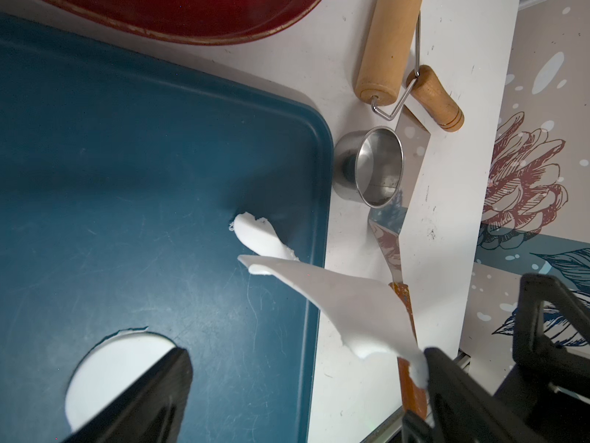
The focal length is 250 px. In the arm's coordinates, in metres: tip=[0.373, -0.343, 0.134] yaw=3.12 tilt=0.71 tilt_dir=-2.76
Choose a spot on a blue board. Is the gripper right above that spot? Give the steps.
Blue board: at (119, 151)
Going straight down, the gripper lands at: (212, 265)
Error right in the image ~ -0.045 m
Error up in the image ~ 0.075 m
Image right, in the arm's axes = (cos(yaw), sin(yaw)) = (cos(3.12), sin(3.12)) = (-1.000, 0.022)
Image up, in the arm's axes = (-sin(yaw), cos(yaw)) = (-0.022, -1.000)
Move = error right * image right + error up * image up = -0.045 * (-1.000, 0.022) + 0.075 * (-0.022, -1.000) = (0.043, -0.076) m
Goal = tip + move = (0.373, -0.343) + (0.043, -0.076) = (0.416, -0.419) m
Distance to move = sqrt(0.043**2 + (-0.076)**2) = 0.087 m
Lined up (within 0.02 m)? 0.087 >= 0.02, so no
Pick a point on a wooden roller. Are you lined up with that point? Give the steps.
Wooden roller: at (429, 93)
Going straight down, the gripper lands at: (212, 265)
Error right in the image ~ 0.230 m
Error up in the image ~ 0.135 m
Image right, in the arm's axes = (cos(yaw), sin(yaw)) = (cos(3.12), sin(3.12)) = (-1.000, 0.022)
Image up, in the arm's axes = (-sin(yaw), cos(yaw)) = (-0.022, -1.000)
Move = error right * image right + error up * image up = 0.230 * (-1.000, 0.022) + 0.135 * (-0.022, -1.000) = (-0.233, -0.130) m
Goal = tip + move = (0.373, -0.343) + (-0.233, -0.130) = (0.140, -0.473) m
Distance to move = sqrt((-0.233)**2 + (-0.130)**2) = 0.267 m
Lined up (within 0.02 m)? 0.267 >= 0.02, so no
